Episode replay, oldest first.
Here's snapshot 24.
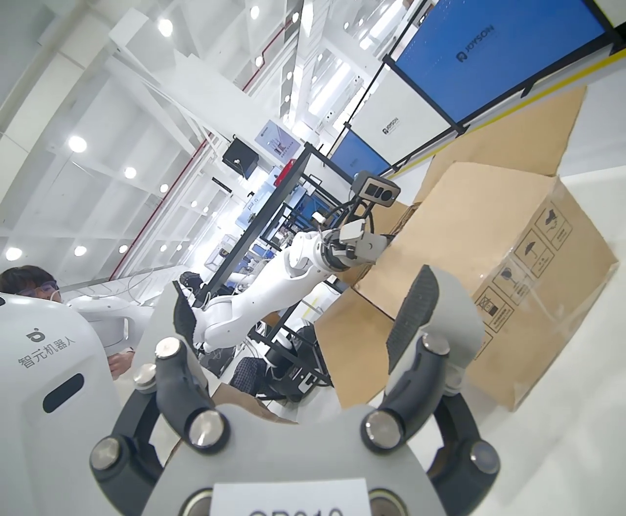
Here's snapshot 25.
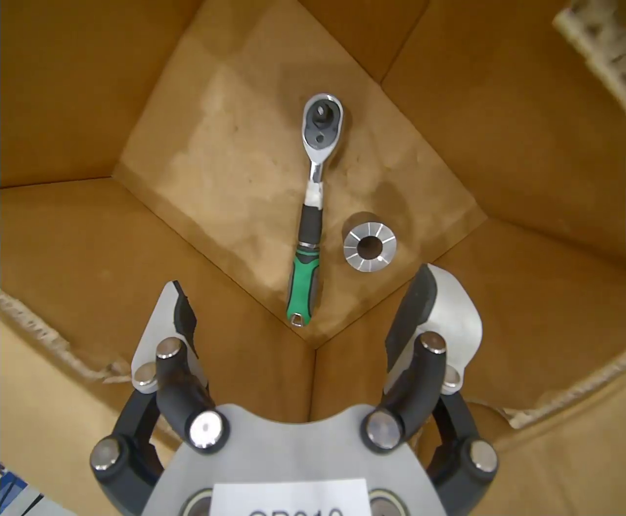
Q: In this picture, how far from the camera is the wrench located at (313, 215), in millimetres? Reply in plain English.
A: Around 202 millimetres.
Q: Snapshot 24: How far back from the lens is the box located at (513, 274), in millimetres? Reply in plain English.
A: Looks like 249 millimetres.
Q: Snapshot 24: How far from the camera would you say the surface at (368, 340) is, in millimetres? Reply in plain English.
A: About 357 millimetres from the camera.
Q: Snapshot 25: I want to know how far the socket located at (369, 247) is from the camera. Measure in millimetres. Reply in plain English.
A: I'd say 209 millimetres.
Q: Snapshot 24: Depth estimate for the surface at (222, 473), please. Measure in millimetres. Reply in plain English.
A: It's 53 millimetres away.
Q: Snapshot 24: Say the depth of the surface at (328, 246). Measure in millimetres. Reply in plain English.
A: Estimated at 382 millimetres.
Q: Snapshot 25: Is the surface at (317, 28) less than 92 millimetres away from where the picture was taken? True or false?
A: False
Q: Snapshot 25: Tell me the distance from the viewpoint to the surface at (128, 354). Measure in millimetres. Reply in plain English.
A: 140 millimetres or so.
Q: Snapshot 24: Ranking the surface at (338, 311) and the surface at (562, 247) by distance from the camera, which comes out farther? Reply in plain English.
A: That's the surface at (338, 311).
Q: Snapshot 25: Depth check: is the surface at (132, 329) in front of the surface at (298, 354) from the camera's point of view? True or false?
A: True
